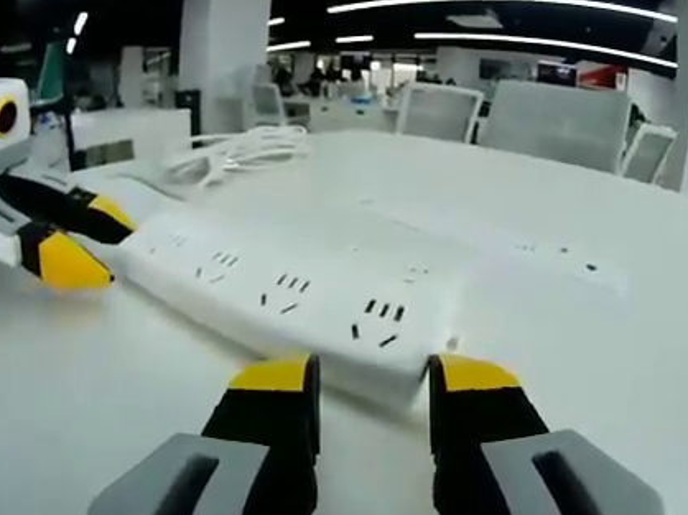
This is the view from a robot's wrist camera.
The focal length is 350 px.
**Question:** How far apart are the surface at x=509, y=10 and the surface at x=101, y=201 in real space, point to point? Measure in metres.
**Answer:** roughly 4.89m

**Question:** Which of the surface at x=333, y=122 and the surface at x=224, y=165 is the camera farther from?
**Answer:** the surface at x=333, y=122

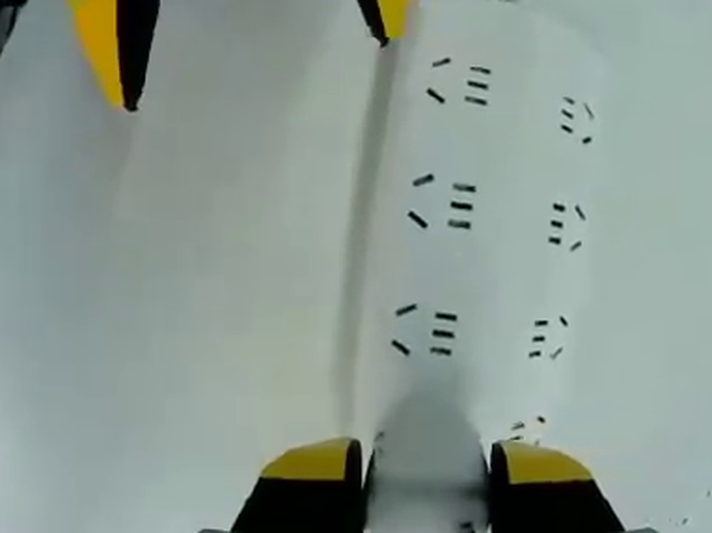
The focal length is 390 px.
**Question:** How far apart are the surface at x=660, y=461 and the surface at x=683, y=461 in real space, point to point? Measure in metres.
**Answer:** roughly 0.04m

**Question:** Which of the surface at x=640, y=71 and the surface at x=660, y=461 is the camera farther from?
**Answer:** the surface at x=660, y=461

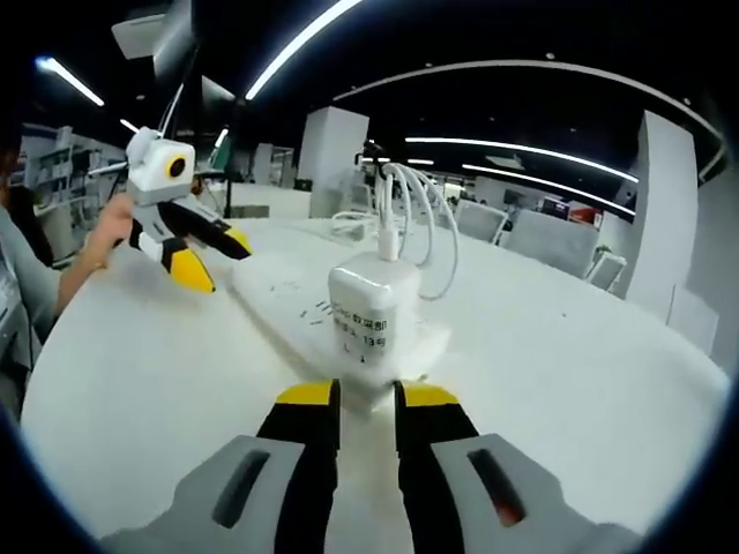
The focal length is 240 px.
**Question:** How far apart are the surface at x=535, y=221 and the surface at x=163, y=302 in real space, point to point? Measure in metres.
**Answer:** roughly 1.29m

**Question:** Which of the surface at x=512, y=177 and the surface at x=535, y=221 is the camera farther from?
**Answer:** the surface at x=512, y=177

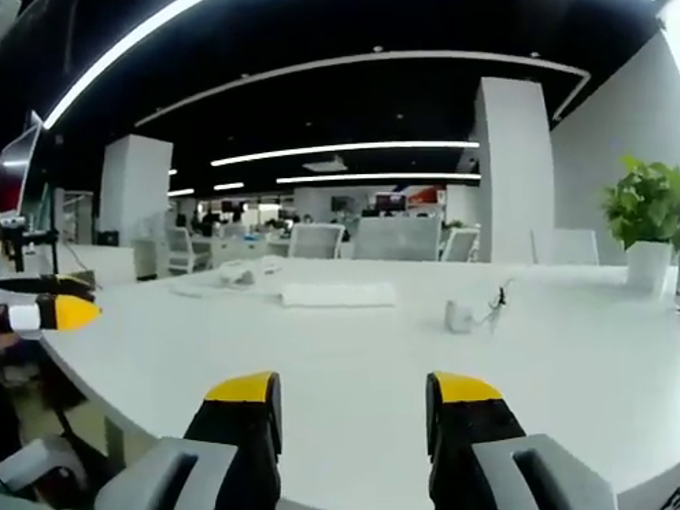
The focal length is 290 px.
**Question:** How far apart are the surface at x=158, y=163 and the surface at x=520, y=328 in real space, point to point? Measure in metres.
**Answer:** roughly 5.20m

**Question:** Which of the surface at x=499, y=122 and the surface at x=520, y=328 is the camera farther from?
**Answer:** the surface at x=499, y=122

